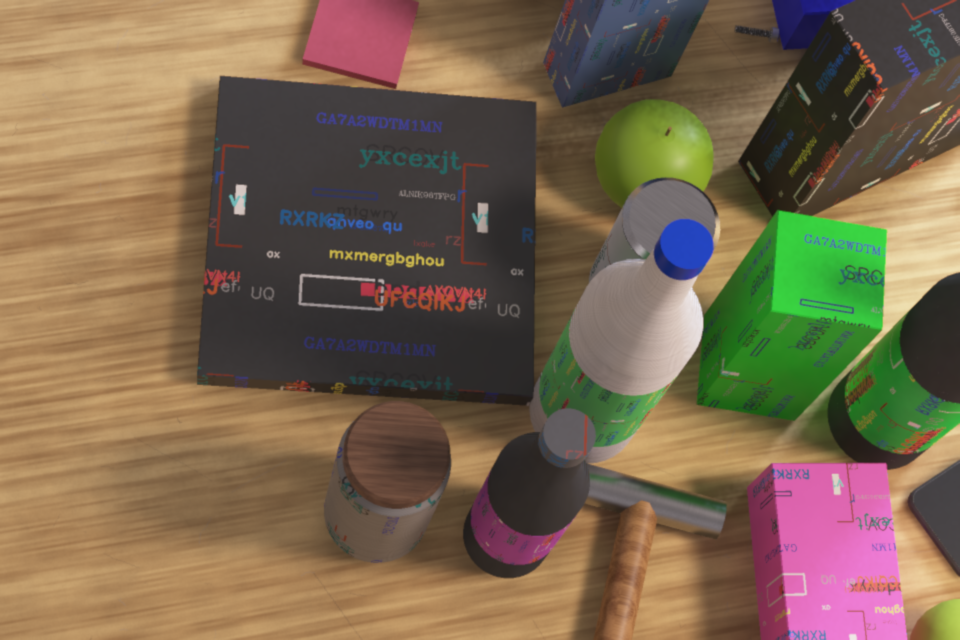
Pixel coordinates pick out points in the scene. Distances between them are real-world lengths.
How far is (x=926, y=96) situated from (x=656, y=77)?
232mm

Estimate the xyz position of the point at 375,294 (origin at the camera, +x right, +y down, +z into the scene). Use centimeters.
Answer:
(-7.2, -1.8, 132.8)

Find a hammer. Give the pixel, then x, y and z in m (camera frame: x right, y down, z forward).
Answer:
(638, 536), at (0.106, 0.144, 1.289)

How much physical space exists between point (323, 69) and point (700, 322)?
1.280 feet

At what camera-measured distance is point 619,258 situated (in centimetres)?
128.8

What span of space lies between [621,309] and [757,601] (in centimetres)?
28.7

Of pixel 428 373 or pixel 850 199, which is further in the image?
pixel 850 199

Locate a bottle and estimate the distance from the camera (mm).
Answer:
[627,339], 1138 mm

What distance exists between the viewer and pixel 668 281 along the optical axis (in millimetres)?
1080

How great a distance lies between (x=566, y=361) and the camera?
1.21 metres

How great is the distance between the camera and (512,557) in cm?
123.9

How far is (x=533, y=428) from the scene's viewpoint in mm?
1333

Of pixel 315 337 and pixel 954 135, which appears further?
pixel 954 135

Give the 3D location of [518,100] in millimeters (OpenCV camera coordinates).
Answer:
(28, -158, 1396)

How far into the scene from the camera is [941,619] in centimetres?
126.8

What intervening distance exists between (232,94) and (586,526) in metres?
0.39

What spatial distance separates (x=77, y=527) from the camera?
126.4 centimetres

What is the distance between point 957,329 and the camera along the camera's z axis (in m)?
1.17

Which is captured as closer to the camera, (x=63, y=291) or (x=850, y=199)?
(x=63, y=291)
